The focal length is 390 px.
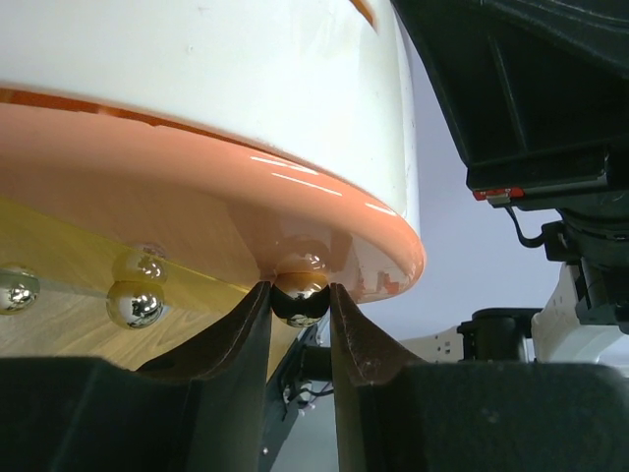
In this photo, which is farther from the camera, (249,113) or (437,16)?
(437,16)

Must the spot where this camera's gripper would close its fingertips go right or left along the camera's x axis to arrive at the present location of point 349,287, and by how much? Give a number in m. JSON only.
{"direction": "right", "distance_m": 0.020}

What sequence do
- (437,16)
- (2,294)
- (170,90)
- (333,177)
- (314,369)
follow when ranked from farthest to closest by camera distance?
(314,369) → (2,294) → (437,16) → (333,177) → (170,90)

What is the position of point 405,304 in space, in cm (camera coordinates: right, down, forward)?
(21.8, 15.7, 94.9)

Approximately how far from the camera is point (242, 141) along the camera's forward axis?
2.93 inches

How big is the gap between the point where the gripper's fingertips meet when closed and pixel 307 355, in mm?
580

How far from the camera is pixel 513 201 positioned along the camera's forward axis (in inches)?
6.68

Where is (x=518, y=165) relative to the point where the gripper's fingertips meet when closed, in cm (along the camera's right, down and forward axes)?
(9.1, -5.0, 1.2)

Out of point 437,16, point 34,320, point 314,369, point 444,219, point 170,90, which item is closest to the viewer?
point 170,90

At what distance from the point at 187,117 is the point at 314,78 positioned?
0.108 feet

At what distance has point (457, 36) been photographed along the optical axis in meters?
0.131

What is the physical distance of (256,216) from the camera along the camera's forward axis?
9.0cm

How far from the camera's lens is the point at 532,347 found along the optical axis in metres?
0.480

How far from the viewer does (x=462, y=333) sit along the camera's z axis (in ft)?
1.677

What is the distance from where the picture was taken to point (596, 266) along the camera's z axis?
24.8 cm

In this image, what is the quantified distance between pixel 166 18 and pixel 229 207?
3.8cm

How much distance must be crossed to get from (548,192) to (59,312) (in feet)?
1.020

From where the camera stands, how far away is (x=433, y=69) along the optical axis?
0.141m

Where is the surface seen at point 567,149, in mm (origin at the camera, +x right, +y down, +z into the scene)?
(98, -36, 150)

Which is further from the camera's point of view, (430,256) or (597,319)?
(430,256)

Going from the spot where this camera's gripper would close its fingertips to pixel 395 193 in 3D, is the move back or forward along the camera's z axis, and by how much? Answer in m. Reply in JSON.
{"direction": "back", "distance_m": 0.041}

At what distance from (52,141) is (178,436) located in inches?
2.06

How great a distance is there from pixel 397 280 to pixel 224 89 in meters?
0.097

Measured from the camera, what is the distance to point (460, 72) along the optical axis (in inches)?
5.60

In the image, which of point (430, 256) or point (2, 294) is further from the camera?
point (430, 256)

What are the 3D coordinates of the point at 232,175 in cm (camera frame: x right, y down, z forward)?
(-1.6, -1.3, 7.4)

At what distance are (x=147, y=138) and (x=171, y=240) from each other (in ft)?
0.166
